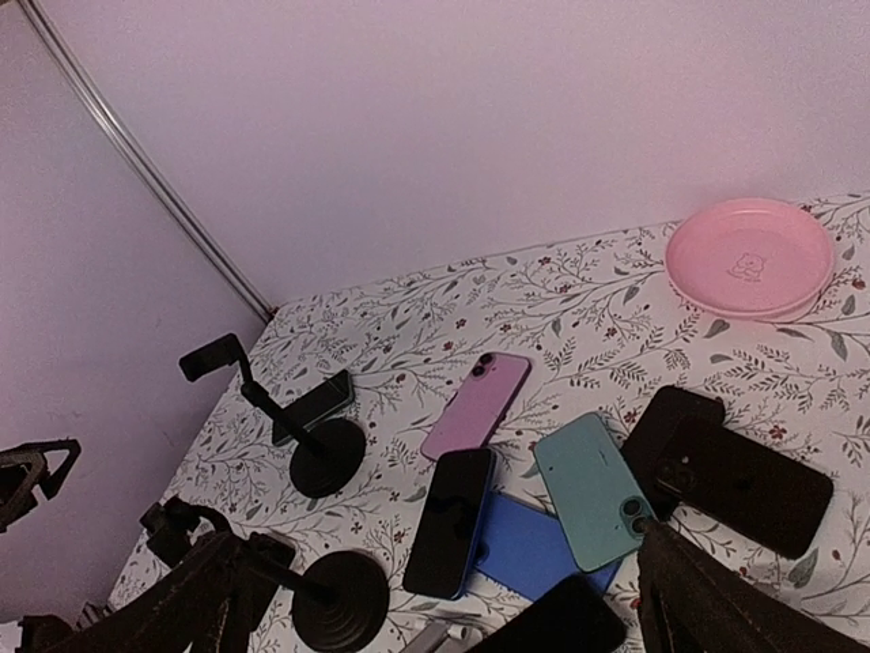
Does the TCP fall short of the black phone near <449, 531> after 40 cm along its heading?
No.

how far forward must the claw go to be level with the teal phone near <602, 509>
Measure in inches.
Around 6.8 in to go.

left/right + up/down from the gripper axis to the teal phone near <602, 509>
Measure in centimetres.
Aligning the claw with the teal phone near <602, 509> in the gripper frame takes 13.0 cm to the right and 18.5 cm down.

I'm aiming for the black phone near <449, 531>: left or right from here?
Right for the black phone near <449, 531>.

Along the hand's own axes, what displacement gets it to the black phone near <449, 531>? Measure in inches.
You'd move 0.4 in to the right, 9.6 in down and 8.2 in forward.

